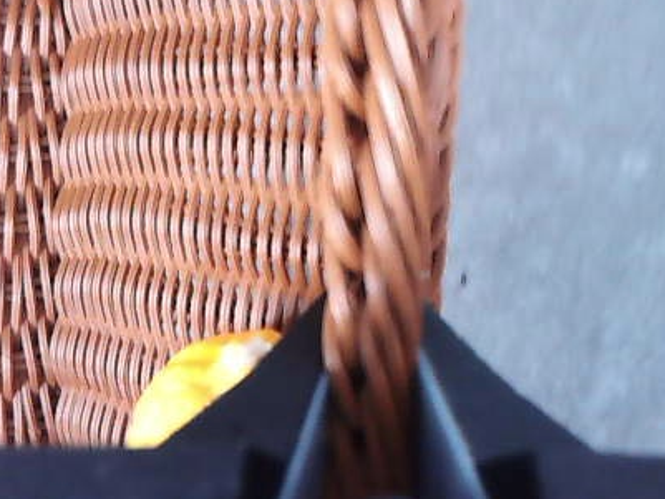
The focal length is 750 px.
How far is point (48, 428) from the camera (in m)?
0.240
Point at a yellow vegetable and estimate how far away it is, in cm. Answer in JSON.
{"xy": [213, 363], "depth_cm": 17.3}
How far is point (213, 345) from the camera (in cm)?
17.9
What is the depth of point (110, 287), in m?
0.226
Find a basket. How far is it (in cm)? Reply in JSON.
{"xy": [151, 2], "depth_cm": 22.3}
